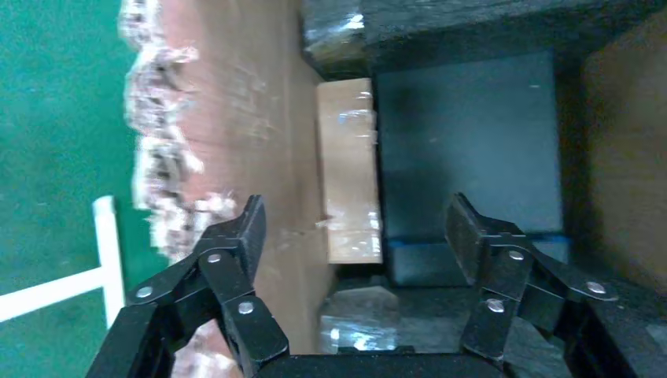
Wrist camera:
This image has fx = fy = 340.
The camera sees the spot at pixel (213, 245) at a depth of 12.0 cm.
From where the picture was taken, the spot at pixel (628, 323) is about 8.4 cm away.
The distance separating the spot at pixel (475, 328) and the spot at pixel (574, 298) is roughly 3.8 cm.
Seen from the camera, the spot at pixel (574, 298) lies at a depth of 9.6 cm.
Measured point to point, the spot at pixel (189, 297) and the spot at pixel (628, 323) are 11.7 cm apart.
